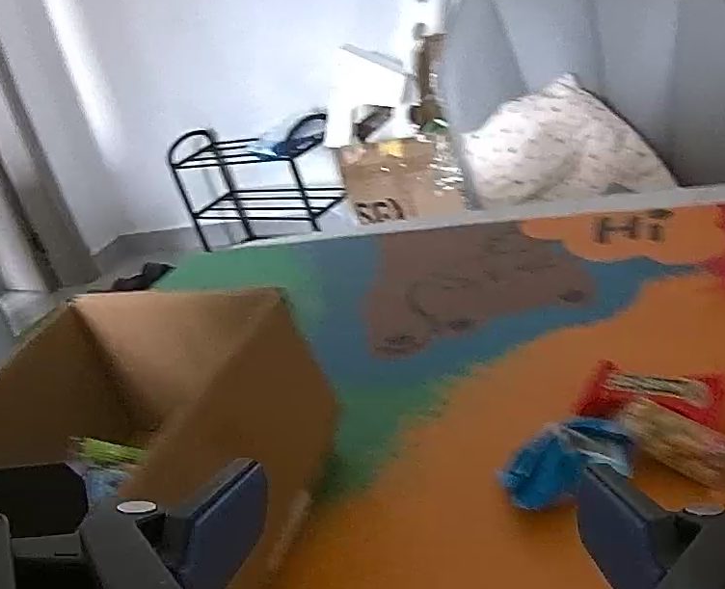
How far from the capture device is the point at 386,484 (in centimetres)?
35.2

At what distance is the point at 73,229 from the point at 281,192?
3.580 ft

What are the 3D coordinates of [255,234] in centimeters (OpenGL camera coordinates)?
(-41.4, 23.2, -277.6)

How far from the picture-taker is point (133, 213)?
120.06 inches

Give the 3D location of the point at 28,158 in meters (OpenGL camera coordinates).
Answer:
(-1.421, 0.571, -2.783)

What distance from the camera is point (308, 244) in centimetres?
66.0

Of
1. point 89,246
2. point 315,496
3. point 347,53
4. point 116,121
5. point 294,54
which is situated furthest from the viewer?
point 89,246

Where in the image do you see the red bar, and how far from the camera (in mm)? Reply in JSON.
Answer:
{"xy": [657, 387], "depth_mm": 317}

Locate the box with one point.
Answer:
(203, 368)

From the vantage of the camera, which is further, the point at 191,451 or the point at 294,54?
the point at 294,54

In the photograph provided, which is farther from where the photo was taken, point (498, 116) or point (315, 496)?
point (498, 116)

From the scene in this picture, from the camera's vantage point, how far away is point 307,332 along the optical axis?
51.4 cm

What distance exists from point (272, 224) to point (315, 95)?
54.4 centimetres

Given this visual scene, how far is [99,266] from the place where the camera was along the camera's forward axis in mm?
3056

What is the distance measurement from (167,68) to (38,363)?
94.07 inches

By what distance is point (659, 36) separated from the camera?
3.109 ft

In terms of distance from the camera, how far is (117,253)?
3.072m

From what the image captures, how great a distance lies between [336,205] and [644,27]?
1.434 metres

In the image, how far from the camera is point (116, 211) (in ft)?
10.137

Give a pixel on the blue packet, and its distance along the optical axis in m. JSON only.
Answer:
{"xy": [554, 461], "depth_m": 0.291}
